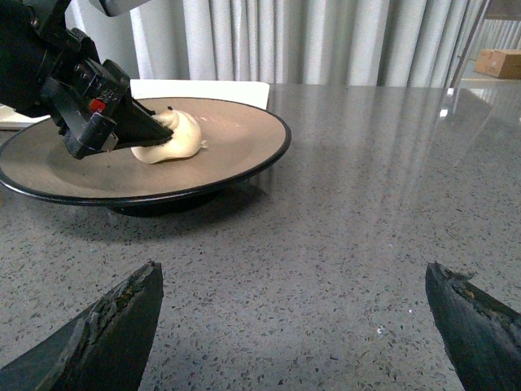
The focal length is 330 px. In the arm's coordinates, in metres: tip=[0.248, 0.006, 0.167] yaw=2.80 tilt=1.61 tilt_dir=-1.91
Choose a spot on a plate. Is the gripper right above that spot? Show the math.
Plate: pixel (247, 138)
Going straight down, the gripper lands: below the image
Gap right in the image ~ -0.023 m
Gap up in the image ~ 0.218 m
Image right, in the arm's axes = (cos(yaw), sin(yaw)) = (cos(2.80), sin(2.80)) = (-0.942, 0.335)
Image up, in the arm's axes = (-sin(yaw), cos(yaw)) = (-0.335, -0.942)
Move = gap right * image right + gap up * image up = -0.023 * (-0.942, 0.335) + 0.218 * (-0.335, -0.942) = (-0.051, -0.213) m
Target = tip + move = (0.248, 0.006) + (-0.051, -0.213) = (0.197, -0.207) m
Distance to move = sqrt((-0.051)**2 + (-0.213)**2) = 0.219 m
Lined up (within 0.02 m)? 0.219 >= 0.02, so no
